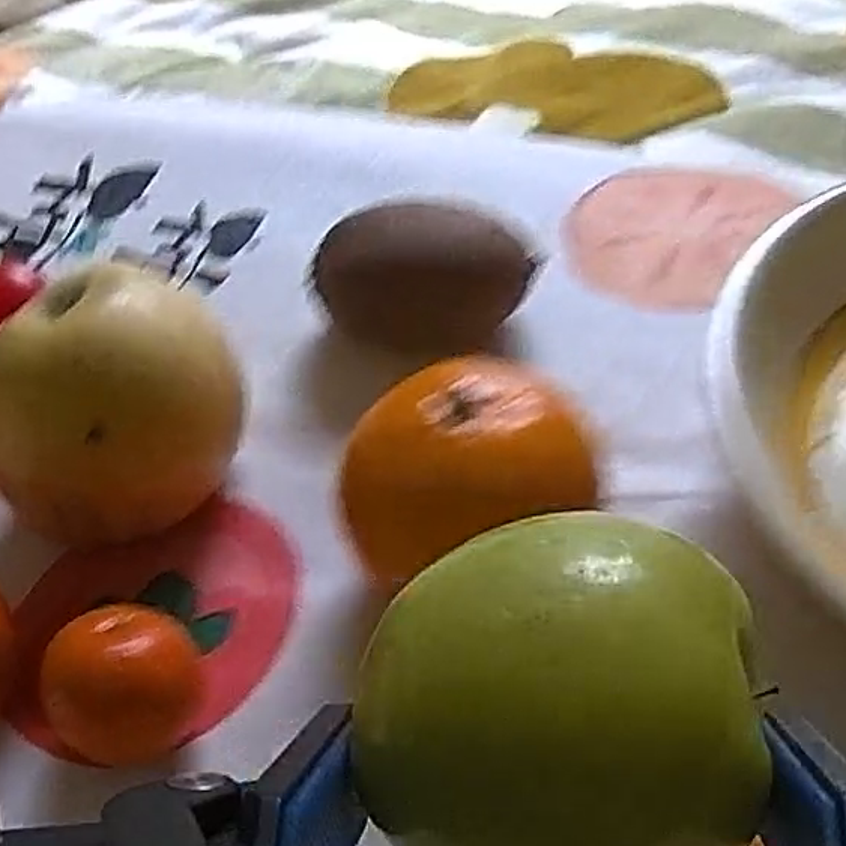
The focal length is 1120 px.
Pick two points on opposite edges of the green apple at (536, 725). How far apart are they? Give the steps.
Physical size ~ 4.5 cm
Edge pixels: (353, 749), (753, 697)
Size in the image = sqrt((753 - 353)**2 + (749 - 697)**2) = 403 px
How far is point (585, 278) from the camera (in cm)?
35.0
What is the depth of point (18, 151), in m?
0.442
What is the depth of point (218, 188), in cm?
40.3
